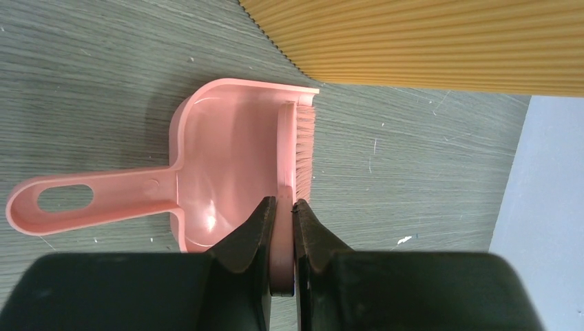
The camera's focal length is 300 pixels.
Give the 3D distance separating the boards at (427, 48) and the pink dustpan at (221, 158). Measure in centimetres. A rough figure will do. -> About 15 cm
Is it more than 10 cm from the camera to the pink dustpan at (221, 158)? -> Yes
What's the depth of the grey table at (104, 62) in this frame, in centimetres? A rough figure will do. -> About 18 cm
Where along the depth axis is the surface at (304, 43), counting from the camera, in centimetres? A rough figure will do. -> About 20 cm
Work out how far the surface at (527, 201) is from the grey table at (104, 62). Measure in centimetres. A rough figure will do. -> About 66 cm
Give me the depth of the boards at (427, 48). Measure in centimetres. A rough figure will do. -> About 14 cm
What's the straight distance from the surface at (550, 269) over to the surface at (235, 184), in centimetres? A rough figure will do. -> About 59 cm
